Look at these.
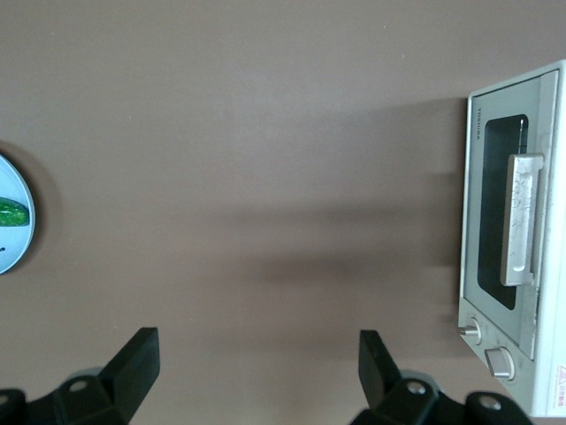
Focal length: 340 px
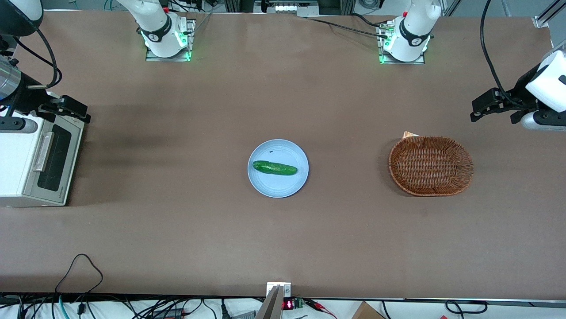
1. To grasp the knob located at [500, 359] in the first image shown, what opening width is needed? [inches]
About 1.1 inches.
